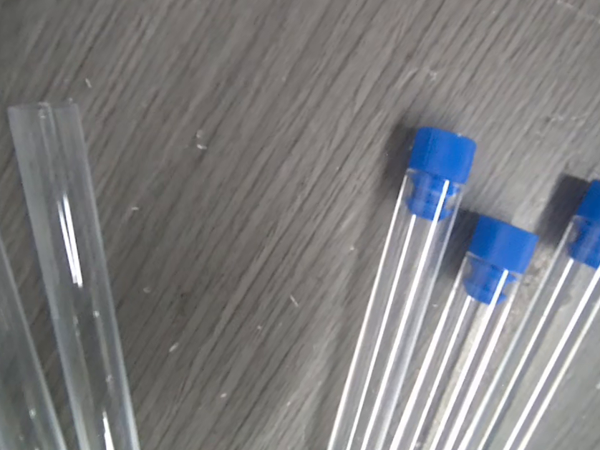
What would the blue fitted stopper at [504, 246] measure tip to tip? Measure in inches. About 0.8 in, I think.
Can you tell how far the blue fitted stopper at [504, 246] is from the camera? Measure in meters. Close to 0.123 m.
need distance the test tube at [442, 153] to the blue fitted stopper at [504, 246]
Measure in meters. ~0.028 m
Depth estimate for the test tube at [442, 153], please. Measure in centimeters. Approximately 11.7 cm.
